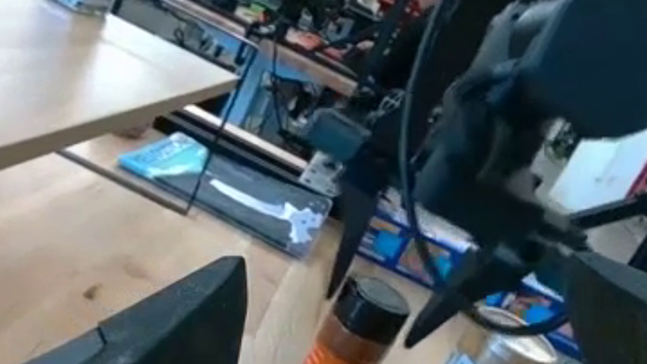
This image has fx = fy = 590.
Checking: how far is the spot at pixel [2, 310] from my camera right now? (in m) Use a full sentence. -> Measured from the camera, the spot at pixel [2, 310] is 0.359 meters away.
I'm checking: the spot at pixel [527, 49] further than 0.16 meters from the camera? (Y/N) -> Y
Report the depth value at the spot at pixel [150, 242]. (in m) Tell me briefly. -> The depth at the spot at pixel [150, 242] is 0.504 meters.
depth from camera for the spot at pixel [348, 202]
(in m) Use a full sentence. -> The spot at pixel [348, 202] is at a depth of 0.335 meters.
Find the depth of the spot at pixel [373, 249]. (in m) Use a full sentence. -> The camera is separated from the spot at pixel [373, 249] by 0.675 meters.
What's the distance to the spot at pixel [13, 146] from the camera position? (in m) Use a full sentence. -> The distance from the camera to the spot at pixel [13, 146] is 0.240 meters.
